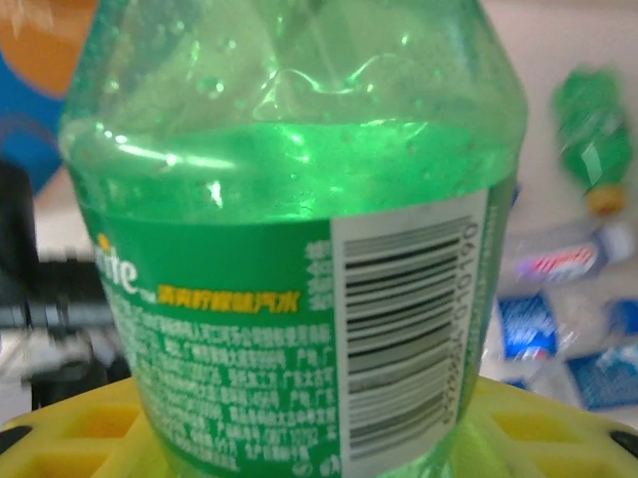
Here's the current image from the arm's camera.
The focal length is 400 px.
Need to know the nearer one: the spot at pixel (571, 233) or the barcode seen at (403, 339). the barcode seen at (403, 339)
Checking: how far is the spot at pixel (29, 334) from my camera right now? around 26.4 cm
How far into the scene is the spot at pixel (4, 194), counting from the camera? around 21.5 cm
